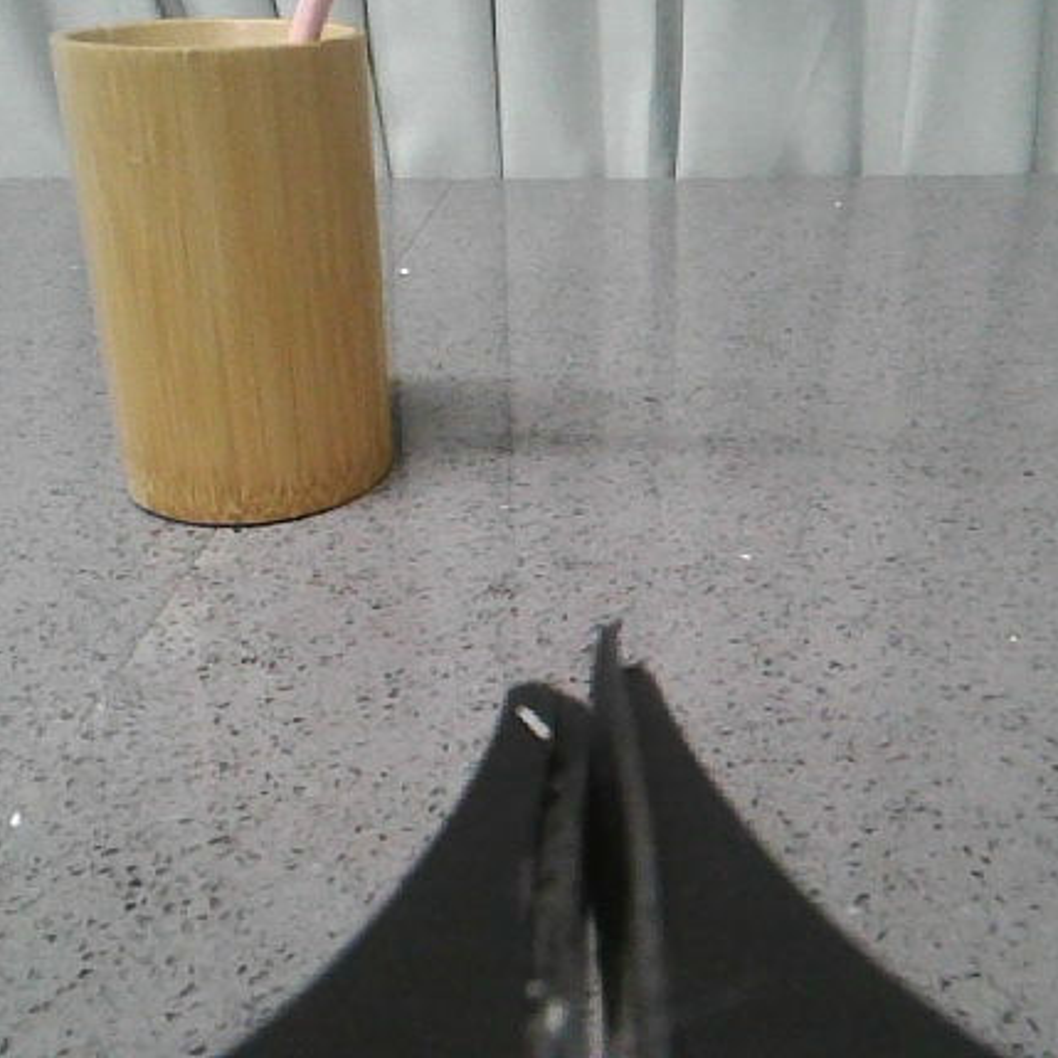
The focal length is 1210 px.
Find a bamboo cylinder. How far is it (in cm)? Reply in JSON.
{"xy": [240, 262], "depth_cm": 31.5}
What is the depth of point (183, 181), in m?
0.306
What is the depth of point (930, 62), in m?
0.697
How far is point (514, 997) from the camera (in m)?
0.066
